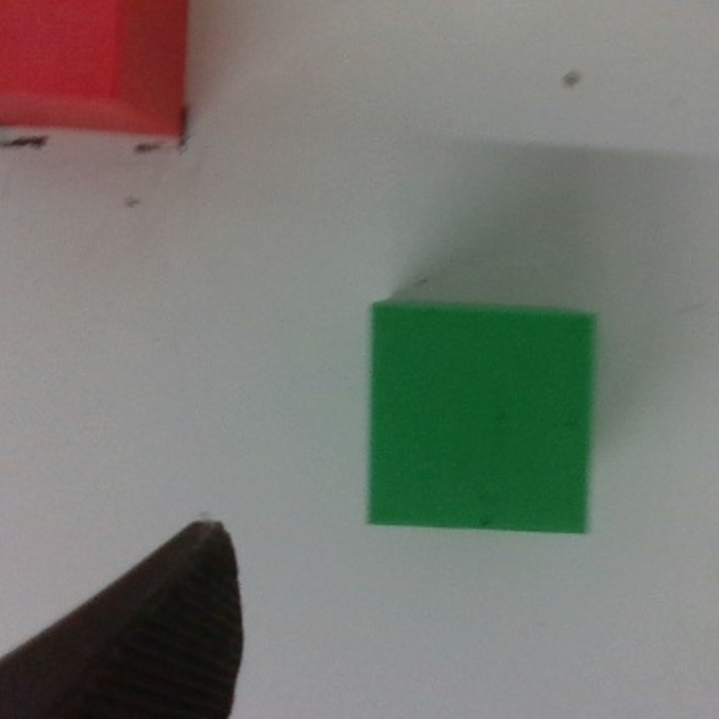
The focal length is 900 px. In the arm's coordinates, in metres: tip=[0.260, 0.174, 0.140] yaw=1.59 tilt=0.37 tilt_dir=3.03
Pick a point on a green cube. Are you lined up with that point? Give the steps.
Green cube: pixel (484, 416)
Going straight down, the gripper lands at: (469, 519)
Error right in the image: about 0.003 m
Error up in the image: about 0.022 m
Image right, in the arm's axes = (cos(yaw), sin(yaw)) = (cos(1.59), sin(1.59)) = (-0.019, 1.000)
Image up, in the arm's axes = (-sin(yaw), cos(yaw)) = (-1.000, -0.019)
Move = error right * image right + error up * image up = 0.003 * (-0.019, 1.000) + 0.022 * (-1.000, -0.019) = (-0.022, 0.003) m
Goal = tip + move = (0.260, 0.174) + (-0.022, 0.003) = (0.238, 0.177) m
Distance to move = sqrt((-0.022)^2 + 0.003^2) = 0.022 m
Lined up (within 0.02 m)? 0.022 >= 0.02, so no
